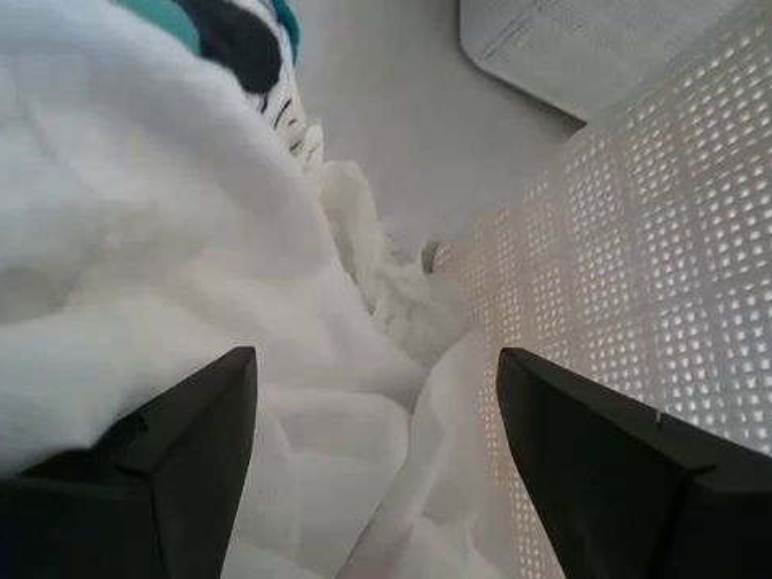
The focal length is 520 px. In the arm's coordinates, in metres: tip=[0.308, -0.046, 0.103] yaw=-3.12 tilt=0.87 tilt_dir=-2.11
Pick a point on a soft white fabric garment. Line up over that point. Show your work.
Soft white fabric garment: at (26, 242)
Spot straight below the gripper: (306, 398)
Gap right in the picture ≈ -0.068 m
Gap up in the picture ≈ 0.015 m
Picture right, in the arm's axes = (cos(yaw), sin(yaw)) = (cos(-3.12), sin(-3.12)) = (-1.000, -0.022)
Picture up, in the arm's axes = (-sin(yaw), cos(yaw)) = (0.022, -1.000)
Move = gap right × picture right + gap up × picture up = -0.068 × (-1.000, -0.022) + 0.015 × (0.022, -1.000) = (0.068, -0.014) m
New position = tip + move = (0.308, -0.046) + (0.068, -0.014) = (0.376, -0.060) m
Distance to move = √(0.068² + (-0.014)²) = 0.069 m
Lined up before moving (within 0.02 m)? 0.069 ≥ 0.02, so no
